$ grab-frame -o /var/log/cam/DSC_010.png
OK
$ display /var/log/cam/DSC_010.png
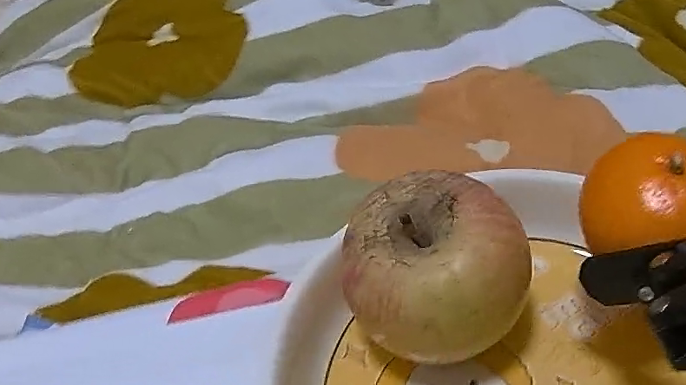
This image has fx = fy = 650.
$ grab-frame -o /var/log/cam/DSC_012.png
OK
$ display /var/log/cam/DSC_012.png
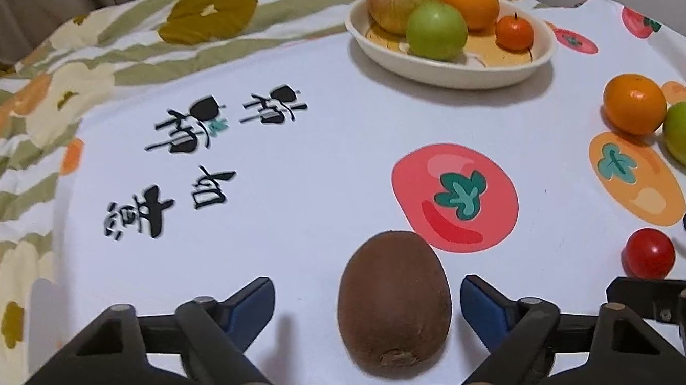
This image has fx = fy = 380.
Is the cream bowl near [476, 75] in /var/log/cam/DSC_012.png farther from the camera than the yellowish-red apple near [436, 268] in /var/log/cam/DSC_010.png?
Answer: yes
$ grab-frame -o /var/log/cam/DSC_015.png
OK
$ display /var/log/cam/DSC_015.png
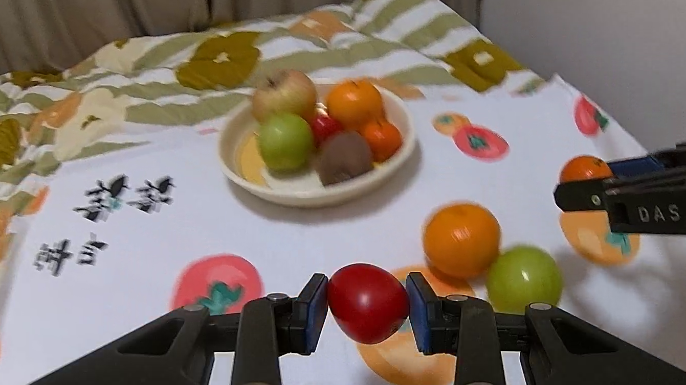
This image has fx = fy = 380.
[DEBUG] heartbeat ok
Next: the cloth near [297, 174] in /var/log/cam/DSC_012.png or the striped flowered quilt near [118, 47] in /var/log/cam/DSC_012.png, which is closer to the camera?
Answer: the cloth
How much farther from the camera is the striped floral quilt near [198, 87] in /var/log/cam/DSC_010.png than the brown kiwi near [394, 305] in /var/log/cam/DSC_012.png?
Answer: 61.2cm
